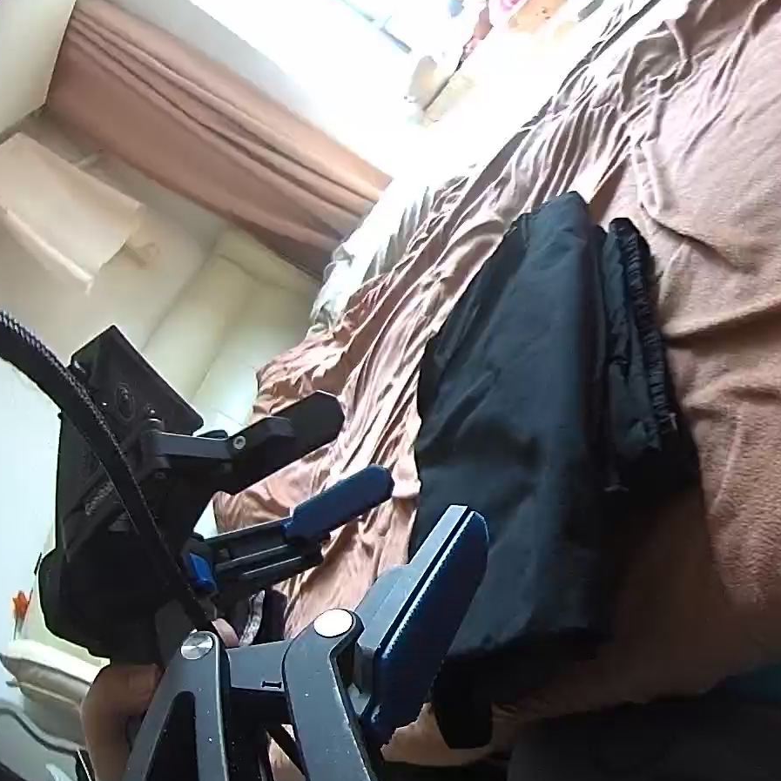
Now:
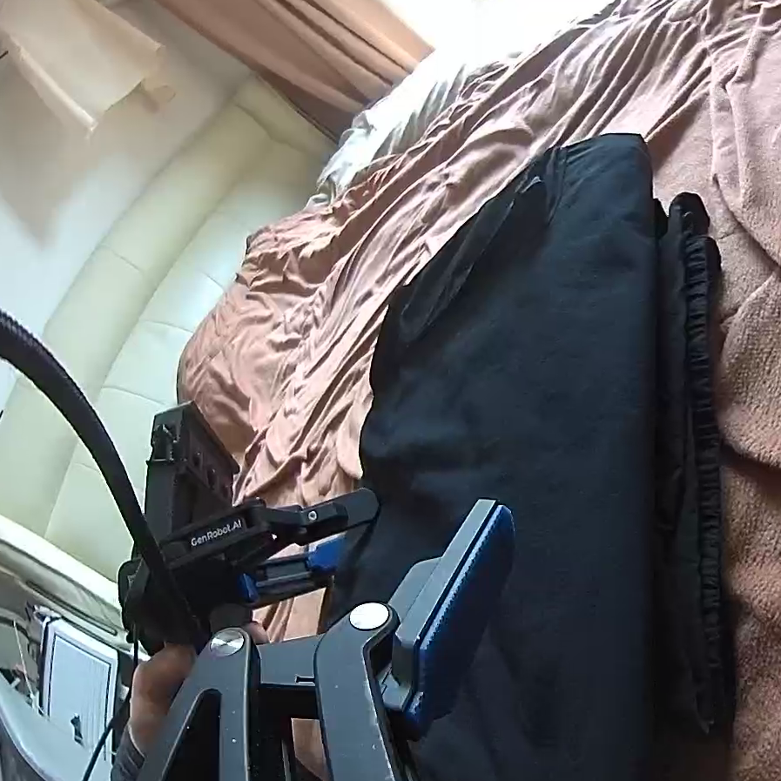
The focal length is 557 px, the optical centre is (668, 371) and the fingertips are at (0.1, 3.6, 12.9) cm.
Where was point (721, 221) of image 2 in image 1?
[649, 228]
